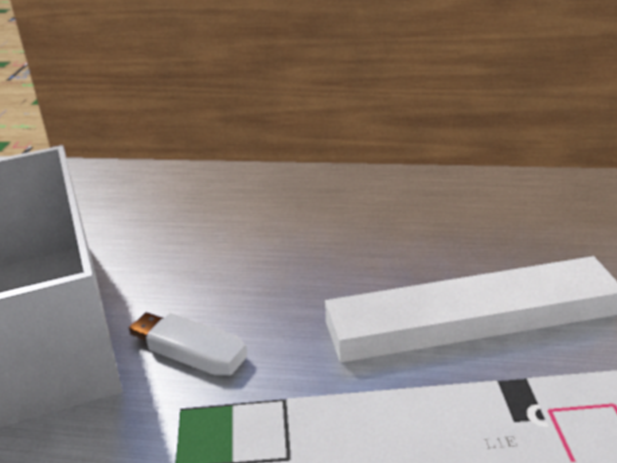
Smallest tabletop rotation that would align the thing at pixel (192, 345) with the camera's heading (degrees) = 60°
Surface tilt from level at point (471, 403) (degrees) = 0°
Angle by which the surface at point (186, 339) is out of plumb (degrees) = 88°
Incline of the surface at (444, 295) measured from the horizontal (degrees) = 0°
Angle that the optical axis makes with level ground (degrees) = 34°
